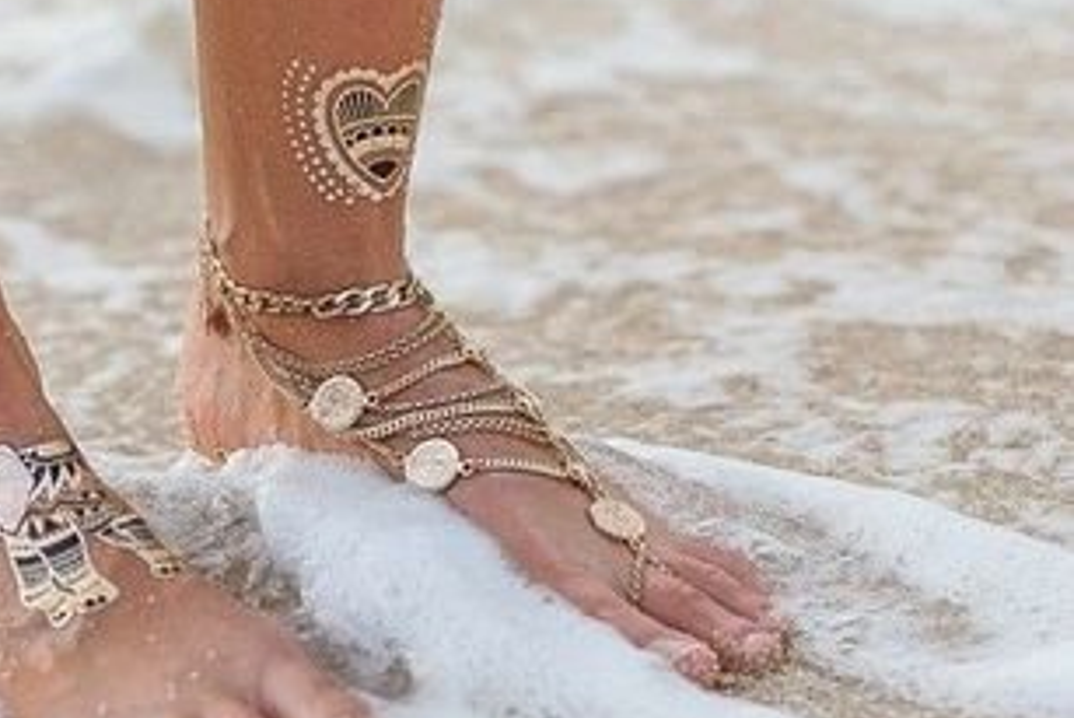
Operator: Do you know how wide the heart tattoo at x=355, y=127 is (meters)?
Robot: 0.05 m
